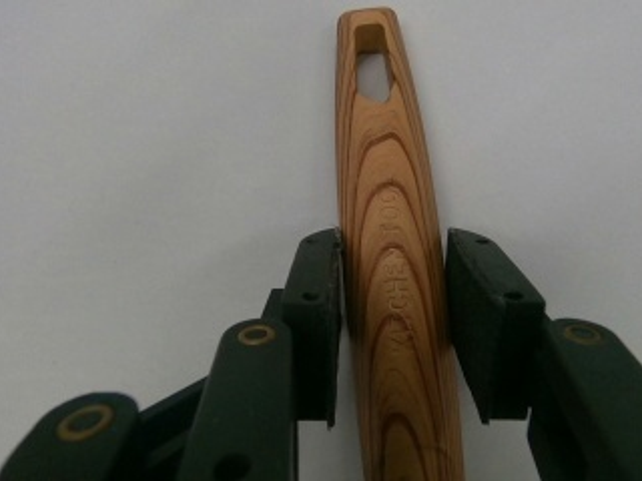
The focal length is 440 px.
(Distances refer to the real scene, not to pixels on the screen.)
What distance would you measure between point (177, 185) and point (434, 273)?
0.239 ft

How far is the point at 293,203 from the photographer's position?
4.51 inches

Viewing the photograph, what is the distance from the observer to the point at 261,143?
118mm

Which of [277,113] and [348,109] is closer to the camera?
[348,109]

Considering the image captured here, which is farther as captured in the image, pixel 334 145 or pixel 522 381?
pixel 334 145

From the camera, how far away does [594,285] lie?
0.332ft

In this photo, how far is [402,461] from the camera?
8.0cm

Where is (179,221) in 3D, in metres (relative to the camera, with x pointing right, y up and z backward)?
(-0.038, 0.005, -0.118)

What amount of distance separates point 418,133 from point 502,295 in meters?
0.042

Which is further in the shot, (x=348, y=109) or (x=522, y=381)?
(x=348, y=109)

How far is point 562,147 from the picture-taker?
0.106 m

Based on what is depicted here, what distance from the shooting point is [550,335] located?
0.214ft

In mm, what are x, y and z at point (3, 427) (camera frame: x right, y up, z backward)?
(-83, -49, -118)

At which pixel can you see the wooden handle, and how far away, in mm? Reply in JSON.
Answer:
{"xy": [396, 241], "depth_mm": 88}

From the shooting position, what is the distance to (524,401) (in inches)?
2.89

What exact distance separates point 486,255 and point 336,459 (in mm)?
58

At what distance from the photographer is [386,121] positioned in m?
0.093

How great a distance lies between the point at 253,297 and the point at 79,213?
0.180ft
